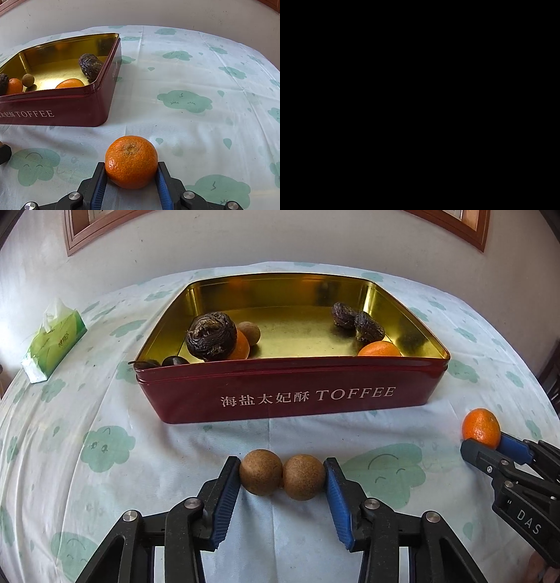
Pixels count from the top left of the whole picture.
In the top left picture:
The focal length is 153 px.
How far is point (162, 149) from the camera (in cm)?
14.1
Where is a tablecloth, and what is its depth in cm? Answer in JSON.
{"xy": [218, 113], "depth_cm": 17.0}
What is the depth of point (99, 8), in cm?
47.6
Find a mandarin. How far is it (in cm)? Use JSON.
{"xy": [131, 161], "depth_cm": 10.2}
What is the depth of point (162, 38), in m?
0.35
